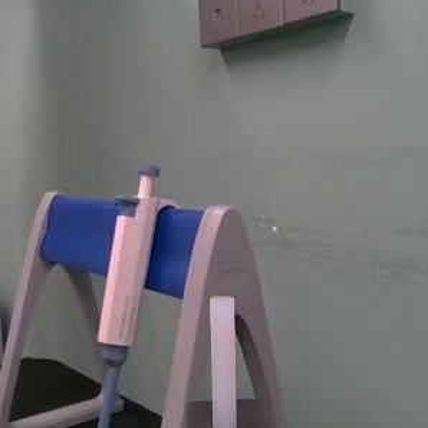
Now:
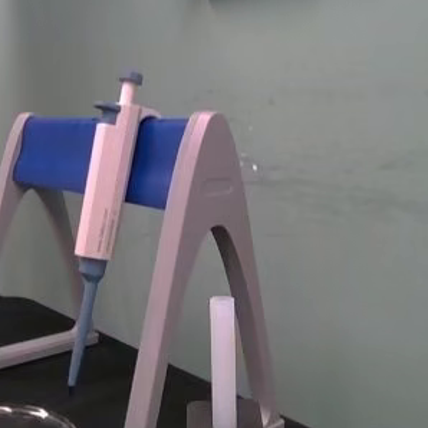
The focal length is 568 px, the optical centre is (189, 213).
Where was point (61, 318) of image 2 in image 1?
[86, 382]
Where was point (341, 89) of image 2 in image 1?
[356, 155]
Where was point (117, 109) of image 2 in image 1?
[135, 202]
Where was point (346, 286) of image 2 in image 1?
[369, 349]
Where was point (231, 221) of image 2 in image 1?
[247, 310]
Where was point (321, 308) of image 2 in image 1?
[344, 370]
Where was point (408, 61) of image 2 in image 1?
[421, 129]
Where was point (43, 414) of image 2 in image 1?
out of view
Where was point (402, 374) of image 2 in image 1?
out of view
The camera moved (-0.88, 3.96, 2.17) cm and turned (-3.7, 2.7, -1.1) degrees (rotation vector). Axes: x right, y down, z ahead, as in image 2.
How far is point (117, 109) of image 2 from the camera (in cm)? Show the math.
Match in image 1: (135, 202)
Lens distortion: small
Without the rotation = (135, 202) rotated by (3.7, -2.7, 1.1) degrees = (108, 164)
Shift in y = 164 - 109 = 55 px
Pixels from centre = 164 - 213 = -49 px
Depth = (focal length * move down - pixels from centre * move ahead) / shift = (568 * 3.96 - (-49) * 2.17) / 55 = (2249.28 - (-106.33)) / 55 = 2355.61 / 55 = 42.8 cm
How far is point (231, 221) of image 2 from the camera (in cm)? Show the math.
Match in image 1: (247, 310)
Lens distortion: small
Without the rotation = (247, 310) rotated by (3.7, -2.7, 1.1) degrees = (218, 273)
Shift in y = 273 - 221 = 52 px
Pixels from centre = 273 - 213 = 60 px
Depth = (focal length * move down - pixels from centre * move ahead) / shift = (568 * 3.96 - 60 * 2.17) / 52 = (2249.28 - 130.2) / 52 = 2119.08 / 52 = 40.8 cm
